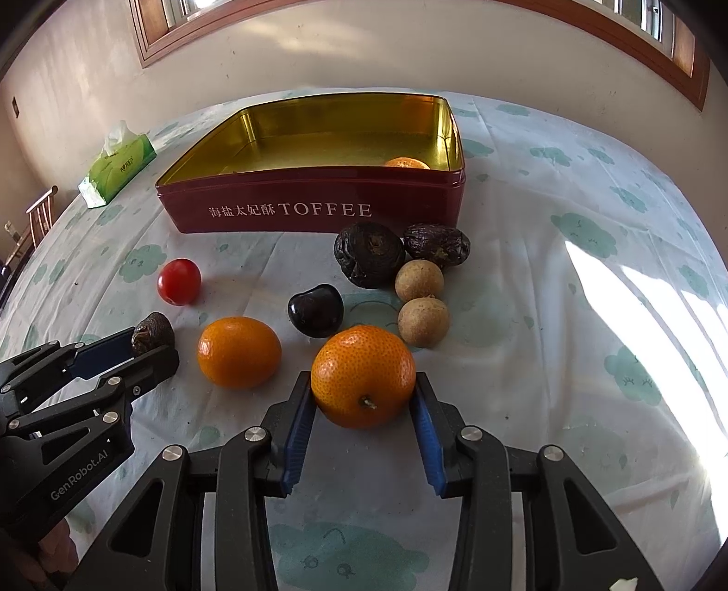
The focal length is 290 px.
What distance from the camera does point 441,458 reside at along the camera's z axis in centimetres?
6.8

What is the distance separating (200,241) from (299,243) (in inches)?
3.50

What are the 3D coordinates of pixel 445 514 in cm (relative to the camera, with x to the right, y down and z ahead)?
(3.5, 9.1, 9.0)

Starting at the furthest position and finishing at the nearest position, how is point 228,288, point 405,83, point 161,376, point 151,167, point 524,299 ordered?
point 405,83, point 151,167, point 228,288, point 524,299, point 161,376

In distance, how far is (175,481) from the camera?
50 millimetres

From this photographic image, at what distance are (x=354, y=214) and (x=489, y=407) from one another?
13.2 centimetres

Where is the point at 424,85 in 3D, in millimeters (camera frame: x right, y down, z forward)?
(131, -453, 482)

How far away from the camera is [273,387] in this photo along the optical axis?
0.130 m

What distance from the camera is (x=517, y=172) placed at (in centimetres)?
22.9

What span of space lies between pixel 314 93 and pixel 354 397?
0.527 metres

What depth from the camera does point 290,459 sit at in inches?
2.70

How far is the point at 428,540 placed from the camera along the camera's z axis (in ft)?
0.275

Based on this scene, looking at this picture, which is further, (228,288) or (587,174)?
(587,174)

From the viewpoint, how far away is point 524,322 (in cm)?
14.0

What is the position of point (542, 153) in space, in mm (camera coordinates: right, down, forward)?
(210, -170, 259)

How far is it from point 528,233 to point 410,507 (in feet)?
0.617

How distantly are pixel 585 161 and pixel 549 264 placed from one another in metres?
0.253

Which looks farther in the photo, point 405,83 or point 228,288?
point 405,83

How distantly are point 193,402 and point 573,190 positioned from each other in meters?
0.356

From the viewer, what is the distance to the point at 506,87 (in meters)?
0.425

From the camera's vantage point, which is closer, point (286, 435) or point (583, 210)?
point (286, 435)

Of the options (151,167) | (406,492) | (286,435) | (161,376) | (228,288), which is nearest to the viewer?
(286,435)

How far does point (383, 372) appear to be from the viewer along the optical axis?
9.7 centimetres
